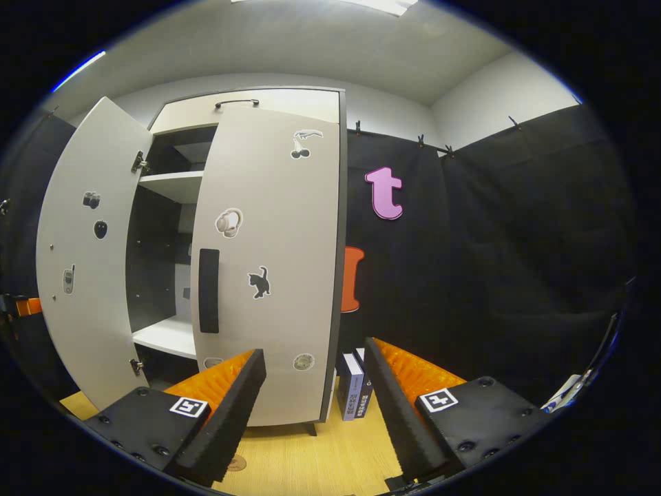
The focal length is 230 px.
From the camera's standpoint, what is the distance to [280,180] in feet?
1.382

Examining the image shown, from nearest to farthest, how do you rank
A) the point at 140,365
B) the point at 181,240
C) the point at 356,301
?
the point at 140,365, the point at 181,240, the point at 356,301

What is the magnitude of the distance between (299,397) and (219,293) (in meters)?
0.331

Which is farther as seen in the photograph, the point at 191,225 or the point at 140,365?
the point at 191,225

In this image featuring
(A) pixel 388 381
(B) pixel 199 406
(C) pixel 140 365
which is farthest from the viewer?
(C) pixel 140 365

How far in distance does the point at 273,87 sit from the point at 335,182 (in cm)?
38.8

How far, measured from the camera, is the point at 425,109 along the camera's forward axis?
1.598 m

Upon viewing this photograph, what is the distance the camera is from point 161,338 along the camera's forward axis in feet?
1.299

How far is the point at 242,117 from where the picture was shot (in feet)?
1.364

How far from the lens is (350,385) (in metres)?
0.526

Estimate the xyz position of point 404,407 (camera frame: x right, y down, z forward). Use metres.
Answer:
(0.034, 0.076, 0.066)

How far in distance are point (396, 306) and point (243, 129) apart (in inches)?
38.28

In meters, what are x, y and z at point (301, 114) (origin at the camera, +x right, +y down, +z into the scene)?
(-0.059, -0.370, 0.443)

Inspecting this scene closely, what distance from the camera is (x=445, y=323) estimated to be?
98.8 cm

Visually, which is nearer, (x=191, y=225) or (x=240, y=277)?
(x=240, y=277)

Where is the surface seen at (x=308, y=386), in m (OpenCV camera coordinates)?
(-0.040, 0.353, 0.404)

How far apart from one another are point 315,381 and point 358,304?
1.817 feet

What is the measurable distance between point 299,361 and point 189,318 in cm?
48.1

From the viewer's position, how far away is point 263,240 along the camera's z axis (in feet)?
1.335

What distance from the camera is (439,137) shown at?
62.05 inches

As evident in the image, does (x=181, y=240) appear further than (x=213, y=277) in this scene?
Yes

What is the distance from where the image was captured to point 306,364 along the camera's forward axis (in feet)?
1.333

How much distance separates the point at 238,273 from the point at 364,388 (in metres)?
0.532
